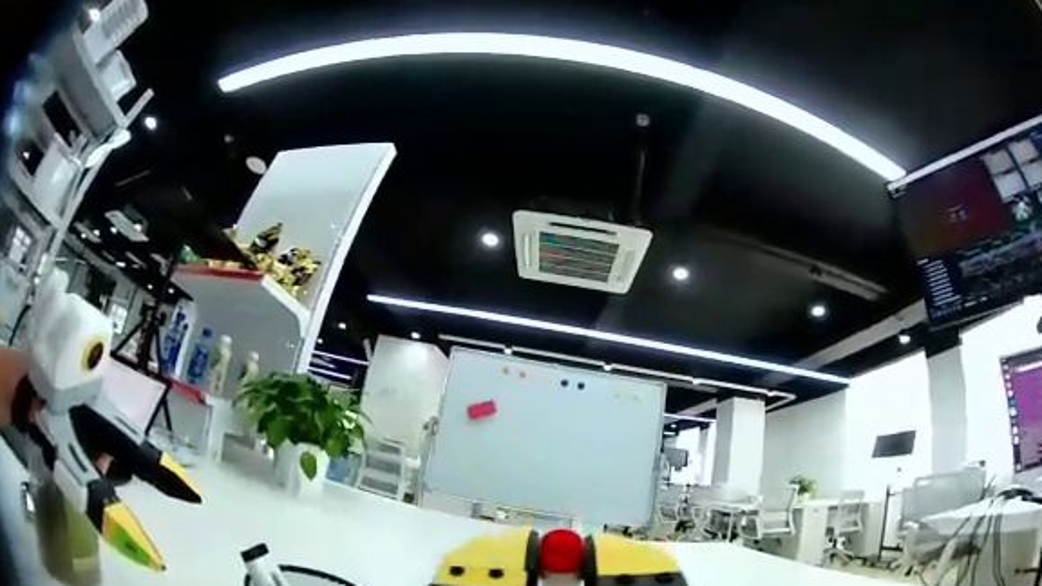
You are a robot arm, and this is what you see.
Q: A cursor meant for the potted plant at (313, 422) was placed on the ceiling air vent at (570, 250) by mistake. Which direction, as seen in this photo, corrects it: left or right?
A: left
Q: Would the potted plant get closer to the centre if the camera's view shifted left?
A: yes
Q: A rope from the camera is just long enough to reach the potted plant. Would it reach the ceiling air vent too?
A: no
